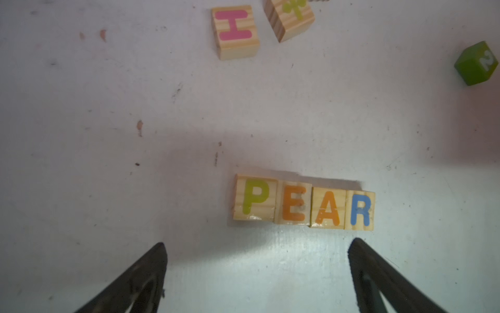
Query: which direction should the robot hand go, and how much, to face the block at (235, 28) straight on
[m] Count right and up as positive.
Result: -0.011, 0.106
Query: Given the gripper's current pointing direction, how far ahead of the fingertips is the block at (235, 28)? [m]
Result: 0.087
